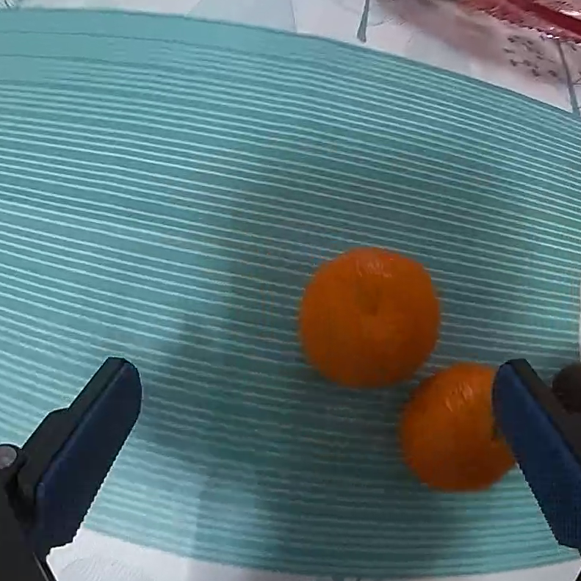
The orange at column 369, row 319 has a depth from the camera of 13 centimetres.
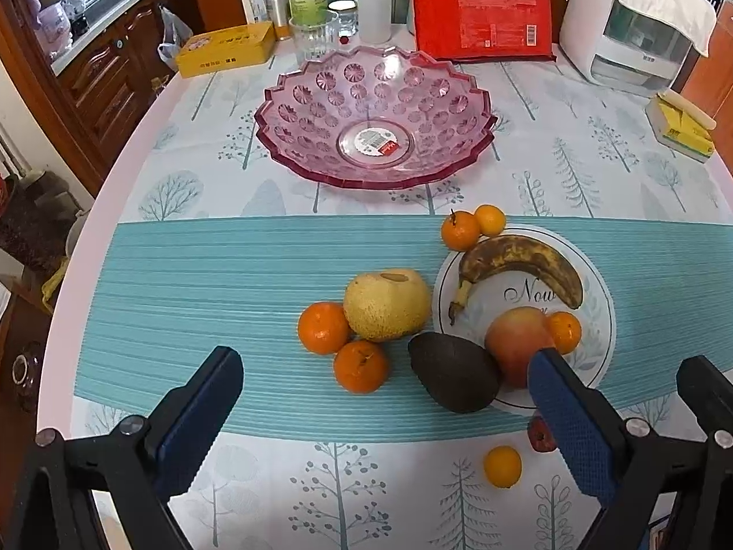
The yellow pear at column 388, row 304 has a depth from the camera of 26 centimetres.
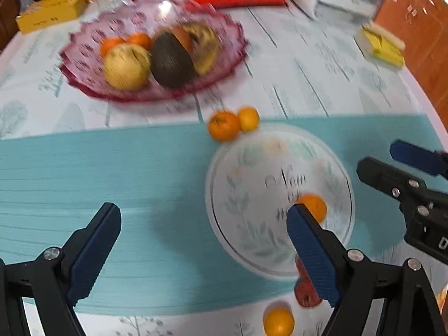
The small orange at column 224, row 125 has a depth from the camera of 27 centimetres.
